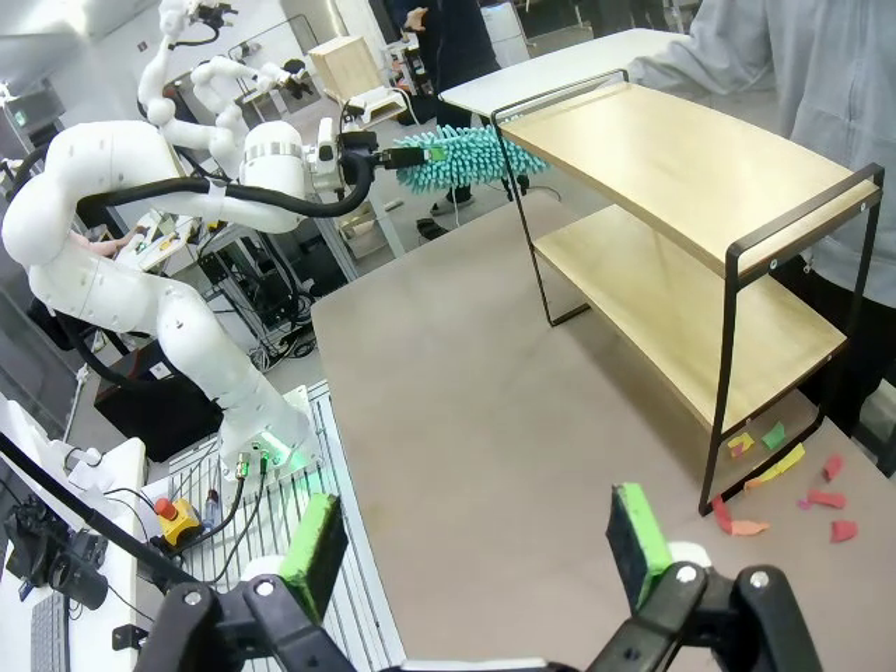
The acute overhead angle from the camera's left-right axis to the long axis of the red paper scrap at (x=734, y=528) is 45 degrees.
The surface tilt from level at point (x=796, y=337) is 0 degrees.
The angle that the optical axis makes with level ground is 40 degrees.
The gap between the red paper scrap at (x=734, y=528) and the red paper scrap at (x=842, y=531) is 3.1in.
